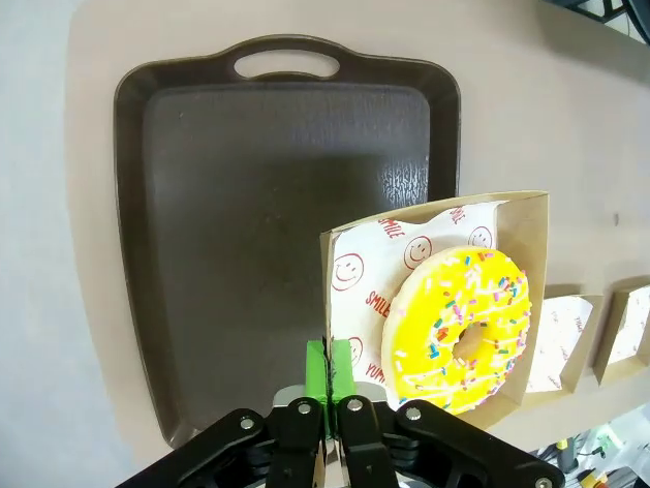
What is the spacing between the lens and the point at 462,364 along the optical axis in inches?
7.10

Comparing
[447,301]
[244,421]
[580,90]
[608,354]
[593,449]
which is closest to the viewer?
[244,421]

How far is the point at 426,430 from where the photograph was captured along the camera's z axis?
0.297ft

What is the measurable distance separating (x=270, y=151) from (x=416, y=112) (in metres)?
0.131

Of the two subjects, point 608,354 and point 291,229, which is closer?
point 291,229

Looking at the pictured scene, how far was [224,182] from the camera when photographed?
309 millimetres

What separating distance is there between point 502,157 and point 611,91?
0.187m

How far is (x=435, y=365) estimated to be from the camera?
0.572 feet

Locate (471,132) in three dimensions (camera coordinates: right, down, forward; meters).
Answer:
(0.136, -0.103, 0.318)

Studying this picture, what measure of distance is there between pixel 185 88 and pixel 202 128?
39 millimetres

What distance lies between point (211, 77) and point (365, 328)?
0.235 metres

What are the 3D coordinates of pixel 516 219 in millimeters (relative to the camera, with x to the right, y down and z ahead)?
(108, -14, 193)

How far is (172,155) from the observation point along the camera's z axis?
0.299 m

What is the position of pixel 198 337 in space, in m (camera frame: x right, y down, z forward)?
(-0.123, 0.091, 0.344)

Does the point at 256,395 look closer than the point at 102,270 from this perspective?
No

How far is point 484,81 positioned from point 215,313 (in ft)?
1.100

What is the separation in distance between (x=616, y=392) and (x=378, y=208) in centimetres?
51.9

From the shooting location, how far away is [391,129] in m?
0.308

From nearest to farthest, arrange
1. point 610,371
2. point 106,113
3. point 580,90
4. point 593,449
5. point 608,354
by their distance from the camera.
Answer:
1. point 106,113
2. point 580,90
3. point 608,354
4. point 610,371
5. point 593,449

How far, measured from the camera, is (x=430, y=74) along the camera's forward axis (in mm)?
284

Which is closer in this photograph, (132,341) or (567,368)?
(132,341)

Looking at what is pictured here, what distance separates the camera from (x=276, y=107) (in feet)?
0.974

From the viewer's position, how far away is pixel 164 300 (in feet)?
1.086
